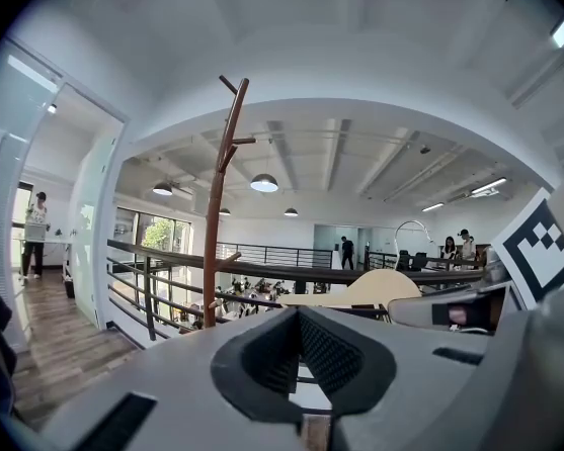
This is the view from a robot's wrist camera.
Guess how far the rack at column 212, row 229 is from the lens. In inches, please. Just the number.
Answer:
16.2
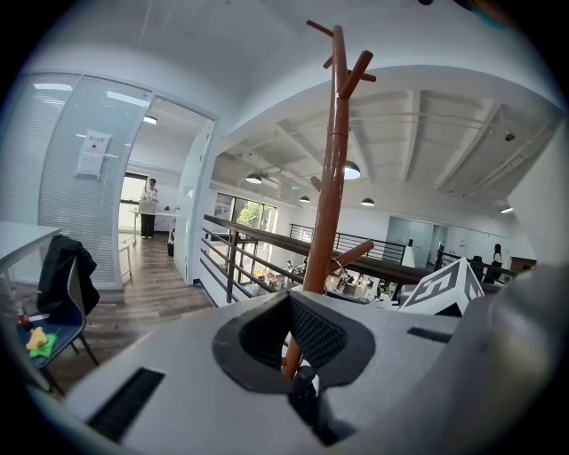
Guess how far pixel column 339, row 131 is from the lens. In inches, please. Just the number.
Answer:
6.6
